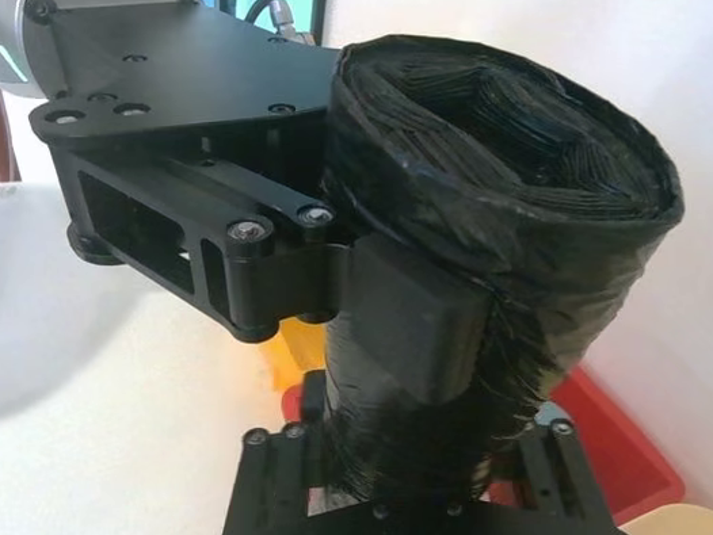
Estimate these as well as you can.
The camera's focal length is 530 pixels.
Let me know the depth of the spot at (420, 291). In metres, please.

0.080 metres

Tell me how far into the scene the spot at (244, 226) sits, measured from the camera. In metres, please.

0.091 metres

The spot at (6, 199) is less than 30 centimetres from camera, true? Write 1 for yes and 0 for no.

0

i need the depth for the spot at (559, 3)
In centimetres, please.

42.2 centimetres

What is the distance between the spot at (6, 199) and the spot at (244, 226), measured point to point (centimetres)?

65.7 centimetres

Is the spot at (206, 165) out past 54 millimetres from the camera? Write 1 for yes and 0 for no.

1

